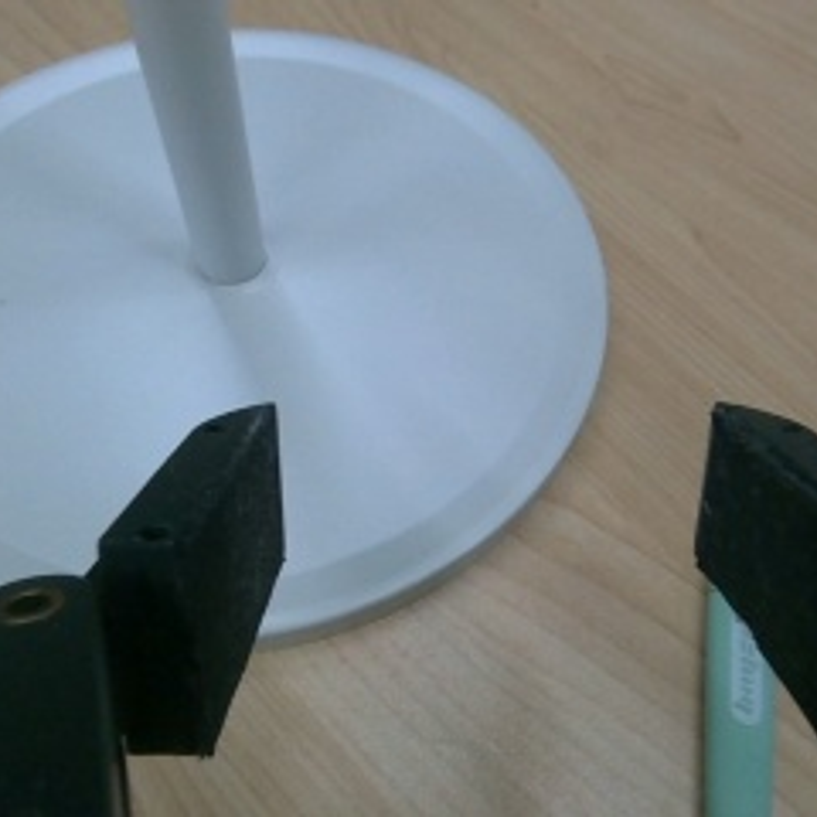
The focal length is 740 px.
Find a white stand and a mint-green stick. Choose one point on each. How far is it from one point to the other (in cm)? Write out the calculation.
White stand: at (32, 348), depth ≈ 18.9 cm
Mint-green stick: at (740, 719), depth ≈ 15.9 cm
Difference across the image ≈ 18.8 cm
Depth difference = 18.9 - 15.9 = 3.0 cm
Straight-line distance = sqrt(difference across the image^2 + depth difference^2) = sqrt(18.8^2 + 3.0^2) = 19.0 cm
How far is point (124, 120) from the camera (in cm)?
23.2
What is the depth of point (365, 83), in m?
0.247
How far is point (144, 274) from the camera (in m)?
0.202
